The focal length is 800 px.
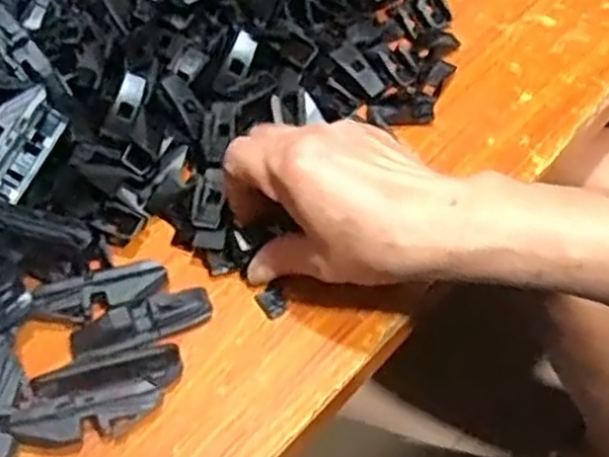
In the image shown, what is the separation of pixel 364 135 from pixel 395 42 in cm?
17.0

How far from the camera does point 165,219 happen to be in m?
0.466

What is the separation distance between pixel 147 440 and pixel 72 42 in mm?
262

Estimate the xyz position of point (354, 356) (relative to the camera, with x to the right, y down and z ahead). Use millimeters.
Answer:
(26, 67, 417)

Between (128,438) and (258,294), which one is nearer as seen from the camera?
(128,438)

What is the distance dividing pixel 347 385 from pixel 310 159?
0.120m

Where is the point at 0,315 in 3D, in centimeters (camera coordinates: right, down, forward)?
(-15.6, 4.5, 40.6)

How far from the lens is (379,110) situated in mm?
508

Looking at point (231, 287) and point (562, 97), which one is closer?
point (231, 287)

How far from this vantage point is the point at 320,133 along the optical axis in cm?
38.6

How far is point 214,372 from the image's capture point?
0.411 meters

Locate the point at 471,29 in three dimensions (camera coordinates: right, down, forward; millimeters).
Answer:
(116, -138, 554)

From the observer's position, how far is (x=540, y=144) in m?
0.497

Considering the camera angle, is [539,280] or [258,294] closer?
[539,280]

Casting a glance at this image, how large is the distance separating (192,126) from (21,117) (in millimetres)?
98

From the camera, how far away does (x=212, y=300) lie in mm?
434

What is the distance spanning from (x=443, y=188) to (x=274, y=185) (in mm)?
80

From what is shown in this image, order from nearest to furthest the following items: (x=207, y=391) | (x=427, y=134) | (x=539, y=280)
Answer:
(x=539, y=280) → (x=207, y=391) → (x=427, y=134)

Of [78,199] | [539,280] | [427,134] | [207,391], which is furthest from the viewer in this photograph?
[427,134]

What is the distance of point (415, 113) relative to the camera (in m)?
0.507

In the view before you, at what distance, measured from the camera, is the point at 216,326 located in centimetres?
42.7

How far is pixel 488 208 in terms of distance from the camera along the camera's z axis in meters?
0.362

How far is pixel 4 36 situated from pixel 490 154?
12.02 inches
